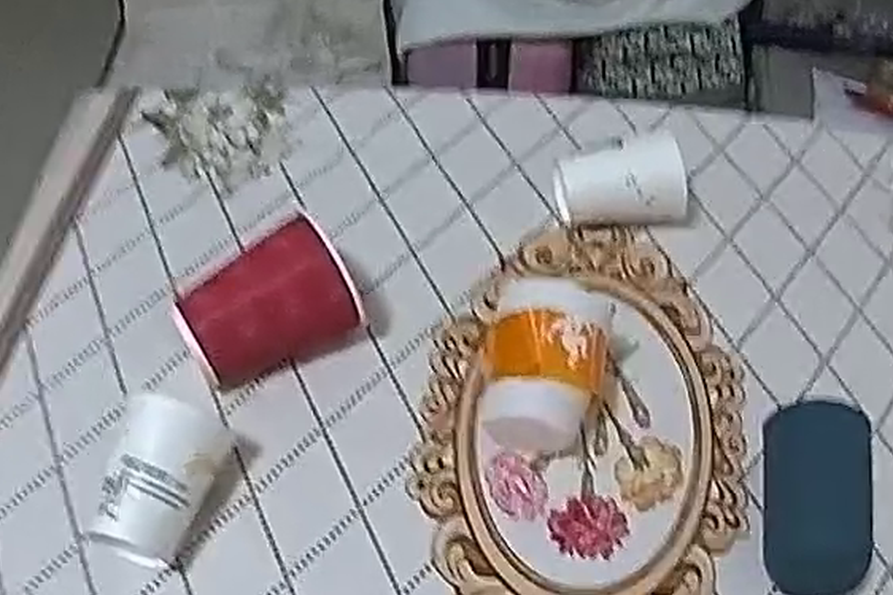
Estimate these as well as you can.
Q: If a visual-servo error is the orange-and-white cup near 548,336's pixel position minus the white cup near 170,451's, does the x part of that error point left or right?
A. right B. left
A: A
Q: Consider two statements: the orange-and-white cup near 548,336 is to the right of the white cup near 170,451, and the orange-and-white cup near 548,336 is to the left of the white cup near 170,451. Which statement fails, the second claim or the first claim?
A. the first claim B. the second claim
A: B
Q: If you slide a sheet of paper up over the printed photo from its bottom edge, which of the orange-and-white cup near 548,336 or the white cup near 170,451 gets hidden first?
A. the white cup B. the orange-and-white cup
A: A
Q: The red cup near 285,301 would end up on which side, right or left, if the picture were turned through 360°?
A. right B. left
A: B
